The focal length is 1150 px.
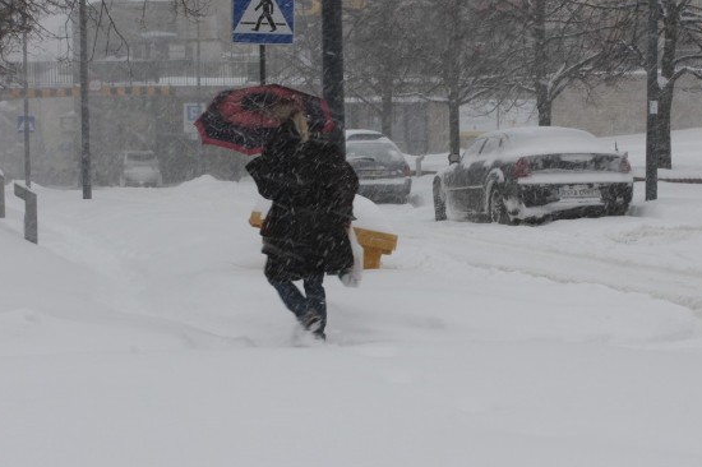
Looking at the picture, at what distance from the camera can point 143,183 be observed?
48057 mm

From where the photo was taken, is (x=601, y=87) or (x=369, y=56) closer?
(x=369, y=56)

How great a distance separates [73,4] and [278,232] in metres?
7.62

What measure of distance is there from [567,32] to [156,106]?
95.7 feet

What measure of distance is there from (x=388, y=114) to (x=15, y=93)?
19.0 m

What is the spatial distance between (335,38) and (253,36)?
824 mm

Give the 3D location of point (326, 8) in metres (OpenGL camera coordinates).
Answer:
(-0.20, 1.85, -9.47)

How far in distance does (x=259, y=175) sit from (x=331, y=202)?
1.49 feet

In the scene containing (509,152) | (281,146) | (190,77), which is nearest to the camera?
(281,146)

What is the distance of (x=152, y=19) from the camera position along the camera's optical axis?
70.5m

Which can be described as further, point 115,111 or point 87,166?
point 115,111

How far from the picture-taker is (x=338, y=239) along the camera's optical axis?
23.0ft

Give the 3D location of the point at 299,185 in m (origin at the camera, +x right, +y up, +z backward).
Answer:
(-0.31, 0.28, -6.84)

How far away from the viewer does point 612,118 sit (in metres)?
53.7

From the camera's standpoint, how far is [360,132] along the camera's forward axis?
2738cm

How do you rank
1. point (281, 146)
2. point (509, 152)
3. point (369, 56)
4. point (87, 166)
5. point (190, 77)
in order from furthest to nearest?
point (190, 77)
point (369, 56)
point (87, 166)
point (509, 152)
point (281, 146)

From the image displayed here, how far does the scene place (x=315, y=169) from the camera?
6.82 meters

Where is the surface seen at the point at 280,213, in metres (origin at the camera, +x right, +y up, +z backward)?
(-0.43, 0.12, -6.94)

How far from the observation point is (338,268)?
23.2ft

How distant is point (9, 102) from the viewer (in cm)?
7730

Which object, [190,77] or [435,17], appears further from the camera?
[190,77]

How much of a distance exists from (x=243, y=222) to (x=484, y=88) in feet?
69.1

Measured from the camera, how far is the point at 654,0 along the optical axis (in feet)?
57.3
